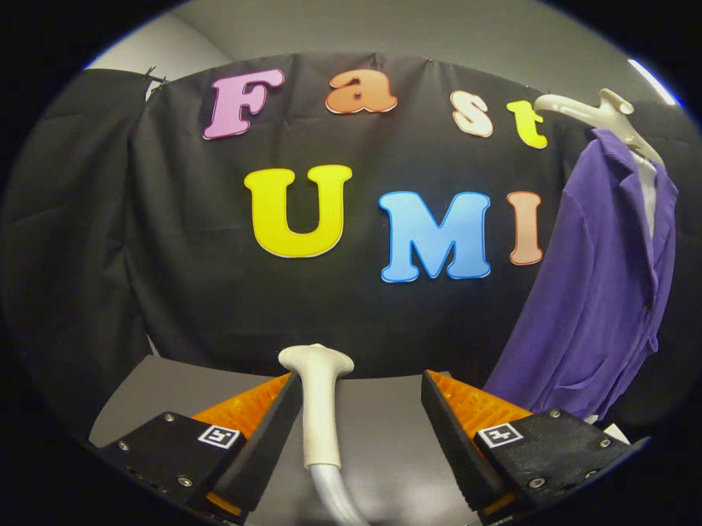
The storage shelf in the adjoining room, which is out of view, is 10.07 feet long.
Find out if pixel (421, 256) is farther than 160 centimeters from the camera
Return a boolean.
false
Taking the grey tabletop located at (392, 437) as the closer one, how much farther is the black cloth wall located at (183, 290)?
Close to 46.4 centimeters.
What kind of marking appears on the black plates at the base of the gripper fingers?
Each plate bears a square black-and-white fiducial marker.
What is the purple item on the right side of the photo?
A jacket on a hanger
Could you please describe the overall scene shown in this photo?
A wide-angle view shows a two-fingered gripper with black and orange fingers above a grey surface, with a white, wide-headed handheld object between them. Behind it, a black cloth backdrop carries colourful letters spelling "Fast UMI". A purple garment hangs from a pale hanger on the right.
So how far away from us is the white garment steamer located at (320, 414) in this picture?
23.6 centimeters.
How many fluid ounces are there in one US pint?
16 fluid ounces
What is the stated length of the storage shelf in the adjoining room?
10.07 feet
